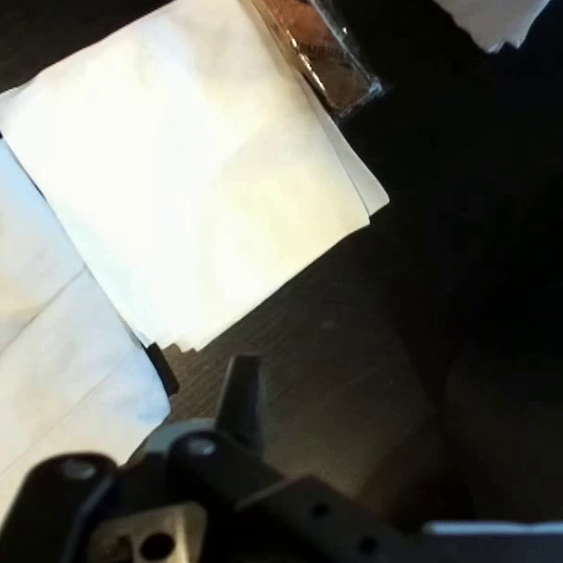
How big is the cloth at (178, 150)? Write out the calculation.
Physical size ≈ 17.6 cm
Edges: (100, 42), (278, 288)
Apparent size = √((278 - 100)² + (288 - 42)²) = 304 px
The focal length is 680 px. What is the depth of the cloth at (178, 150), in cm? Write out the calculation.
Distance from the camera = focal length · physical size / apparent size = 680 · 17.6 / 304 = 39.4 cm
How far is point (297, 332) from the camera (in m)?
0.45
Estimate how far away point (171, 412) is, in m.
0.45
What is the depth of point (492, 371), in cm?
39.6
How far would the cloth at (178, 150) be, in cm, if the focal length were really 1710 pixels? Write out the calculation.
Distance from the camera = focal length · physical size / apparent size = 1710 · 17.6 / 304 = 99.0 cm
